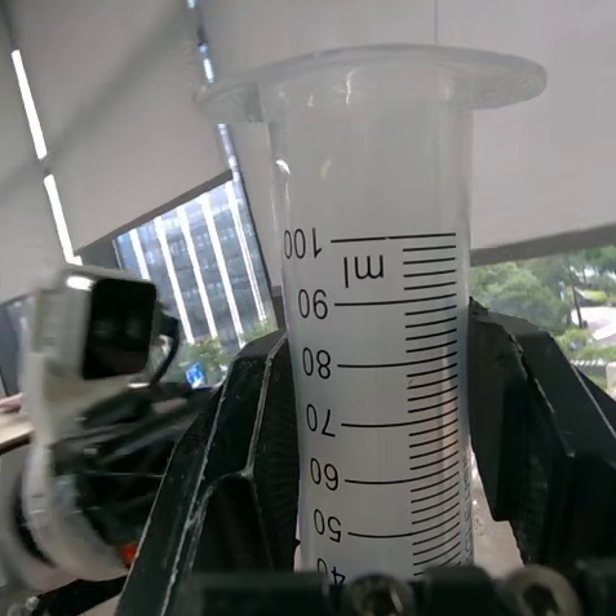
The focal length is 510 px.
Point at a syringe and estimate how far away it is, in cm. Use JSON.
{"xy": [371, 125], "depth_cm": 7.7}
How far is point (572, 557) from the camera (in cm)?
6.3
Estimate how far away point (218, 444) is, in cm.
6.7
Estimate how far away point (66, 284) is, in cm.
18.6
